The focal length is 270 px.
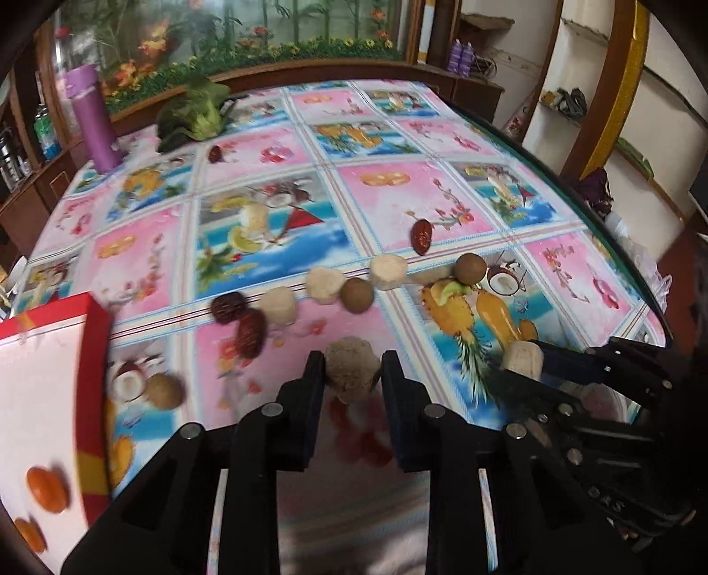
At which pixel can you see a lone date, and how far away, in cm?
(215, 153), 27.3 cm

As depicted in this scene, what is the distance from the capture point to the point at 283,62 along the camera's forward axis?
2.858ft

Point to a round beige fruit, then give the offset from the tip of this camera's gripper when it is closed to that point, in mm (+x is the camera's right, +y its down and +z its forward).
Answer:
(164,391), offset (-102, 20, -14)

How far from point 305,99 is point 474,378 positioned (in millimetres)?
515

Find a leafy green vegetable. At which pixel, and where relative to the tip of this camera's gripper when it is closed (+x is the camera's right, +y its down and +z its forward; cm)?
(195,113), offset (-21.8, -28.6, 14.4)

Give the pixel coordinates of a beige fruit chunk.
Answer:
[352, 376]

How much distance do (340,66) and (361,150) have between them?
3.537 feet

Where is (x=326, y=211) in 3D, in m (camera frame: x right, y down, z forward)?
(-0.021, -0.070, 0.230)

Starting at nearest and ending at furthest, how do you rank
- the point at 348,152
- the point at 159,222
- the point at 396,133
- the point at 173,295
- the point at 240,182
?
the point at 173,295 → the point at 159,222 → the point at 240,182 → the point at 348,152 → the point at 396,133

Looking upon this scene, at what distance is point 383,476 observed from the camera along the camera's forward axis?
11.6cm

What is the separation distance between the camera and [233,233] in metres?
0.210

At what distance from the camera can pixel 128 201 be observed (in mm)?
239

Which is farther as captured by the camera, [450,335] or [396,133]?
[396,133]

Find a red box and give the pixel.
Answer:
[95, 336]

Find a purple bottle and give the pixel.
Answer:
(93, 119)

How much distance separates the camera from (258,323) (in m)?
0.149

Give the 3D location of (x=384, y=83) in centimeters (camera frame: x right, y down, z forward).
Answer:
(7.5, -46.5, 47.4)

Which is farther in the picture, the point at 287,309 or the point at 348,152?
the point at 348,152

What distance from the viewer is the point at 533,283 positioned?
19.9 cm

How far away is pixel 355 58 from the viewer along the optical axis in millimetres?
963

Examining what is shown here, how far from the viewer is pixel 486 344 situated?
0.165 metres

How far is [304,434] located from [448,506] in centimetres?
4.6

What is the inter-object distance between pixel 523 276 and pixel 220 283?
0.803 ft
